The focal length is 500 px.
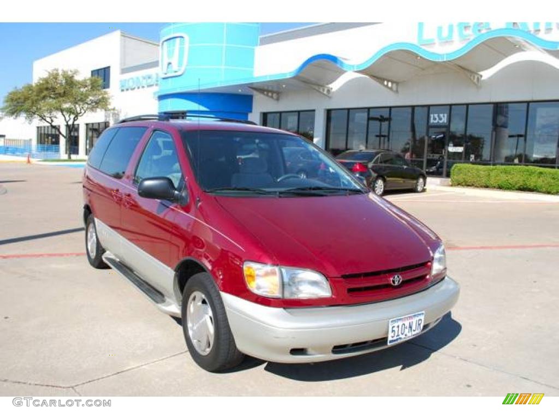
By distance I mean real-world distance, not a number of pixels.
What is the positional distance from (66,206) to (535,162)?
15.4 m

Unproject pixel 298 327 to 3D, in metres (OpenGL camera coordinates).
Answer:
(0.11, -0.69, -2.90)

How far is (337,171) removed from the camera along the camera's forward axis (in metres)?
4.75

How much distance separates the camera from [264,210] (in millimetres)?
3555

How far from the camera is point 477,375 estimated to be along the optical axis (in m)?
3.52

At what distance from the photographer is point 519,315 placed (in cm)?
476

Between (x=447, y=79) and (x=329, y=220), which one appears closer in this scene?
(x=329, y=220)

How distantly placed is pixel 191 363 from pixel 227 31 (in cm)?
2594

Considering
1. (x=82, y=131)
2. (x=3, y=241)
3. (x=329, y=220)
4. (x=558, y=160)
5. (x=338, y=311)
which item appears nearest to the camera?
(x=338, y=311)

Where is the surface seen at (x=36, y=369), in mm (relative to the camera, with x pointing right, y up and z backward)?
(-1663, -1095, -3402)

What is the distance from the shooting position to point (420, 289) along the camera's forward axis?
3445mm

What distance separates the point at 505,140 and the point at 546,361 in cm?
1614

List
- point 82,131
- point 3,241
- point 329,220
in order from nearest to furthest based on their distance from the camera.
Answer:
1. point 329,220
2. point 3,241
3. point 82,131

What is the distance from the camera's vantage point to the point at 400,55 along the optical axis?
59.0 feet

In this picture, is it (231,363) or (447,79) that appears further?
(447,79)

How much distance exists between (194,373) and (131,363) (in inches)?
19.4

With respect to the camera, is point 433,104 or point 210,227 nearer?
point 210,227

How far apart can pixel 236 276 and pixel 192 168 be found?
1154 millimetres

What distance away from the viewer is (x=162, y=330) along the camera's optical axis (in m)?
4.16

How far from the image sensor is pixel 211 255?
3307mm

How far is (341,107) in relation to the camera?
22625mm

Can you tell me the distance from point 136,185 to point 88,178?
1.80 m

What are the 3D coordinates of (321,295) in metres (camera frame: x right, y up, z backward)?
(0.26, -0.53, -3.03)
